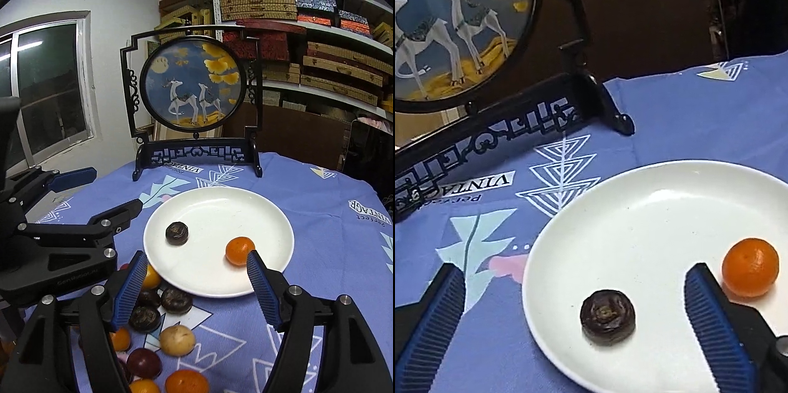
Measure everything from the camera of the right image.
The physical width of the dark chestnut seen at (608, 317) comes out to 39 mm.
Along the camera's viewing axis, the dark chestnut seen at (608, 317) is 259 mm out.
